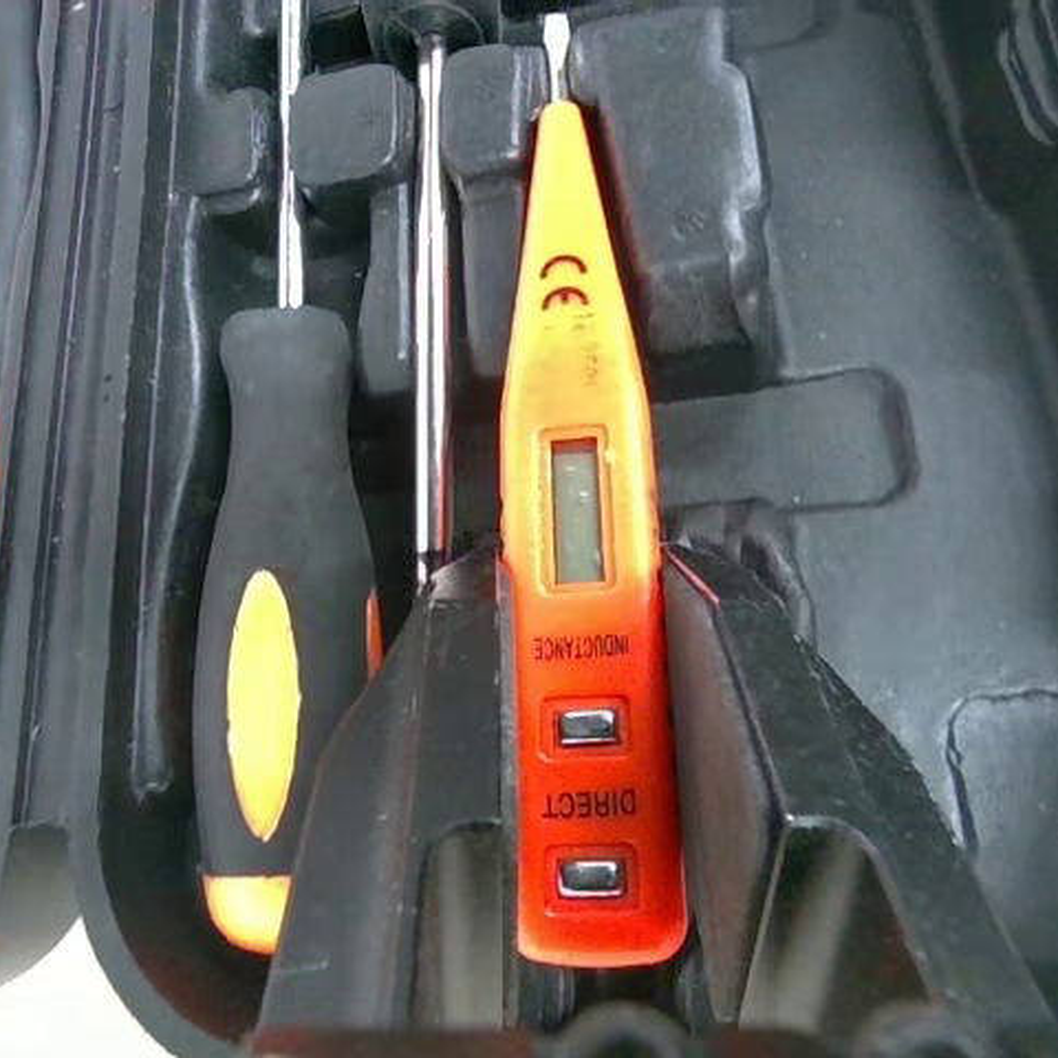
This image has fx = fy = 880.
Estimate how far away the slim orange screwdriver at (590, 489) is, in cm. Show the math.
Actual span ≈ 1.6 cm
Endpoints: (503, 494), (655, 487)
Span in pixels = √((655 - 503)² + (494 - 487)²) = 152 px
Distance from the camera = focal length · actual span / span in pixels = 880 · 1.6 / 152 = 9.3 cm
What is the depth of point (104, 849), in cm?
10.1
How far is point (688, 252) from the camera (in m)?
0.106
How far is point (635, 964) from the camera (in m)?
0.084
